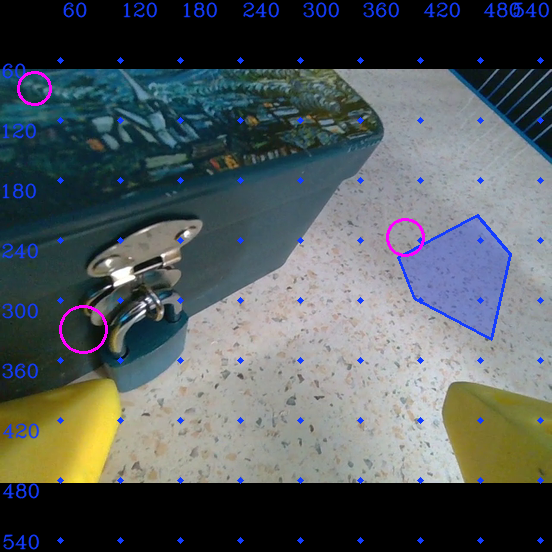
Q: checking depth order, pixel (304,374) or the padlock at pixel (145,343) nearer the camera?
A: The padlock at pixel (145,343)
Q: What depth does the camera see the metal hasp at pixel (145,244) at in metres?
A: Approx. 0.063 m
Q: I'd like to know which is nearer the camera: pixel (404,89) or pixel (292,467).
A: Pixel (292,467)
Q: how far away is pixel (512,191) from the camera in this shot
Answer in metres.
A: Approx. 0.318 m
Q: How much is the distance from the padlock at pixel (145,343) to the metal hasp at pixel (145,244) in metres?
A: Approx. 0.038 m
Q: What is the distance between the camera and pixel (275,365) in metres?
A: Approx. 0.129 m
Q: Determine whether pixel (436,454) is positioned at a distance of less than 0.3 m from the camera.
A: Yep
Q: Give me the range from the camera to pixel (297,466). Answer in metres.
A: Approx. 0.113 m
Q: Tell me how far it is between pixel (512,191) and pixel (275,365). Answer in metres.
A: Approx. 0.316 m
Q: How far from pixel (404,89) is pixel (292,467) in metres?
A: Approx. 0.382 m
